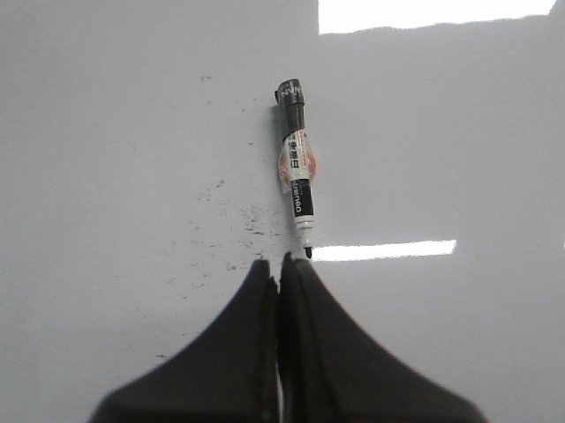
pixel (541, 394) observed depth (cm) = 31.0
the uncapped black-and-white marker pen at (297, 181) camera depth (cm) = 32.0
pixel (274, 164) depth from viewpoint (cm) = 34.9
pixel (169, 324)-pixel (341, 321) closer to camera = pixel (341, 321)
